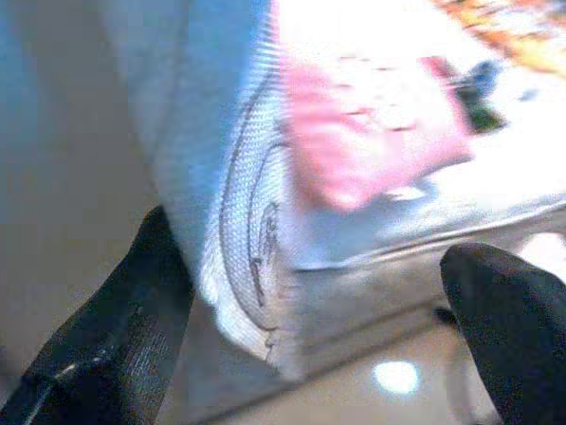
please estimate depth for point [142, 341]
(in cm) 6.5
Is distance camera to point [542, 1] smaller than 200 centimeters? Yes
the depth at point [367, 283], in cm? 59.3
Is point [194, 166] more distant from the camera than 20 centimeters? No
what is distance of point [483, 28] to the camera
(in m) 0.845
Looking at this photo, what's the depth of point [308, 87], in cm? 35.5
